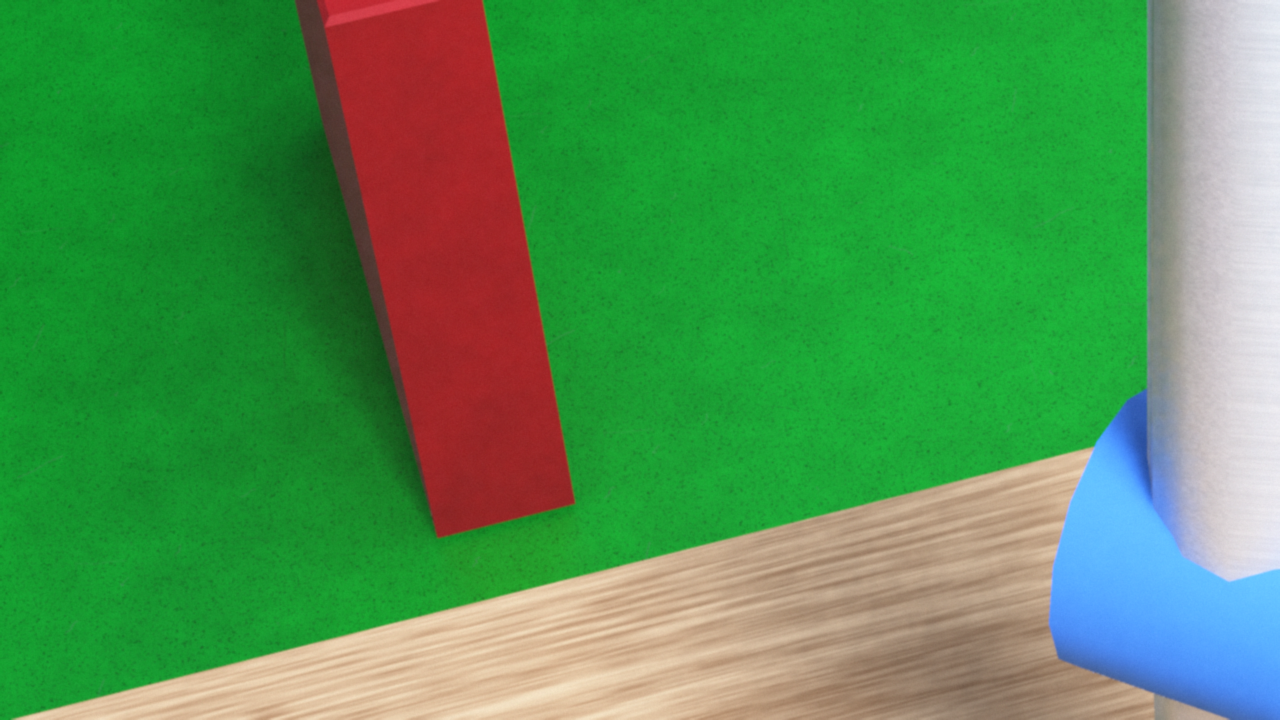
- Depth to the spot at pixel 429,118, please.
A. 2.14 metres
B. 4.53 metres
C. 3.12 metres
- A.
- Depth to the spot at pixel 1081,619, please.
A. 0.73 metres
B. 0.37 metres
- A.
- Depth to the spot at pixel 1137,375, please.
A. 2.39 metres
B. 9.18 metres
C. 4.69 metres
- A.
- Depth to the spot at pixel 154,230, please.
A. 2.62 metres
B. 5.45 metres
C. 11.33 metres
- A.
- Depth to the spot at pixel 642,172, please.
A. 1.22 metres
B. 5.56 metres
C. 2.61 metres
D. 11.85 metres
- C.
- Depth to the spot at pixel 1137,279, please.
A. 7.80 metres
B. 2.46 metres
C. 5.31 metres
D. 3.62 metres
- B.
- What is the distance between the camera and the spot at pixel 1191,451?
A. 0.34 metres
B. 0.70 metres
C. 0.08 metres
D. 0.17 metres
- B.
